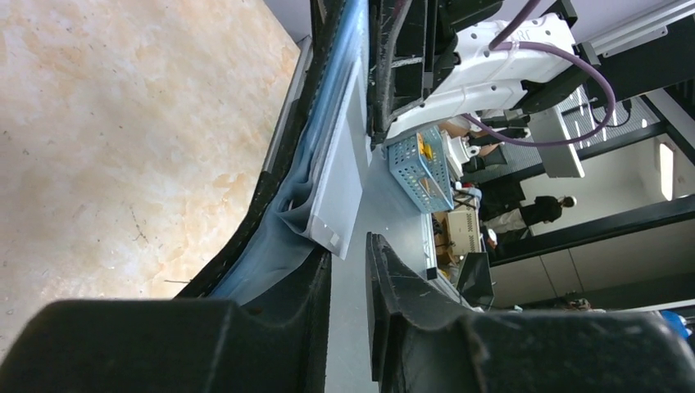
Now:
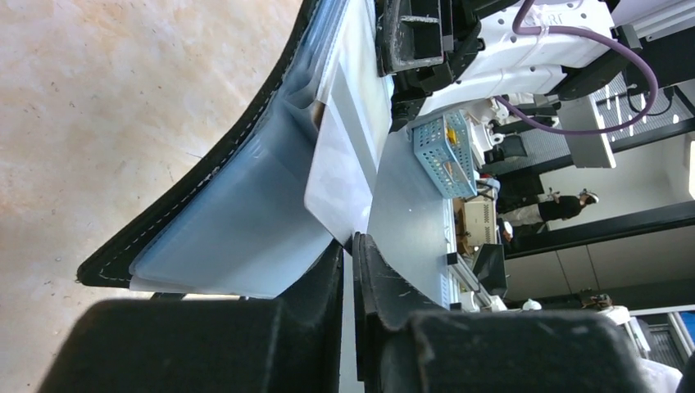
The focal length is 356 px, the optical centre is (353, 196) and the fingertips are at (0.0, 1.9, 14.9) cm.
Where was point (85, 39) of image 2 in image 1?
[41, 85]
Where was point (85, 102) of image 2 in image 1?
[40, 148]
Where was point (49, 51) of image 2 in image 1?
[2, 101]
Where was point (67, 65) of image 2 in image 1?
[21, 112]
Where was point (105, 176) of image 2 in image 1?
[62, 222]
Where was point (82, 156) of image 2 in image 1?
[37, 204]
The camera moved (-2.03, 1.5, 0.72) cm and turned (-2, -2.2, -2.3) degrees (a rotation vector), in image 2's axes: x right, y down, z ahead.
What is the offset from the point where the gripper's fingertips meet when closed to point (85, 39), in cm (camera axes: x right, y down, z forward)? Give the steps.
In image 1: (41, 85)
Lens distortion: small
Without the rotation = (41, 85) rotated by (2, 2.2, 2.3) degrees = (66, 63)
Parallax in y = 63 - 39 = 24 px
Pixels from centre = 63 - 196 = -133 px
Depth = (focal length × move down - pixels from centre × move ahead) / parallax = (356 × 1.5 - (-133) × 0.72) / 24 = (534 - (-95.76)) / 24 = 629.76 / 24 = 26.2 cm
Right of the camera ≈ -20.0 cm
Down from the camera ≈ -11.8 cm
Offset = (right, down, depth) - fingertips = (-20.0, -11.8, 26.2) - (0.0, 1.9, 14.9) = (-20.0, -13.7, 11.3) cm
Between the fingers? no
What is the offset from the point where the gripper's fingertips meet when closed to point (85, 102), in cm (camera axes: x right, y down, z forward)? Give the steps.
In image 1: (40, 148)
Lens distortion: small
Without the rotation = (40, 148) rotated by (2, 2.2, 2.3) degrees = (64, 125)
Parallax in y = 125 - 102 = 23 px
Pixels from centre = 125 - 196 = -71 px
Depth = (focal length × move down - pixels from centre × move ahead) / parallax = (356 × 1.5 - (-71) × 0.72) / 23 = (534 - (-51.12)) / 23 = 585.12 / 23 = 25.4 cm
Right of the camera ≈ -19.4 cm
Down from the camera ≈ -6.8 cm
Offset = (right, down, depth) - fingertips = (-19.4, -6.8, 25.4) - (0.0, 1.9, 14.9) = (-19.4, -8.7, 10.5) cm
Between the fingers? no
